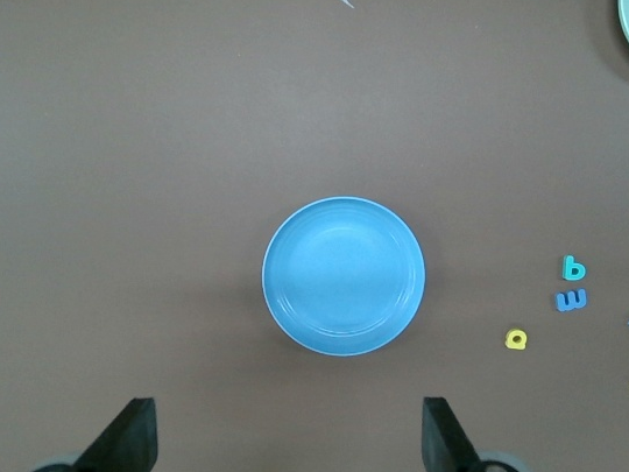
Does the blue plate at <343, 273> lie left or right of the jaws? right
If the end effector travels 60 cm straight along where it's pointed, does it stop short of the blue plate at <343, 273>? no
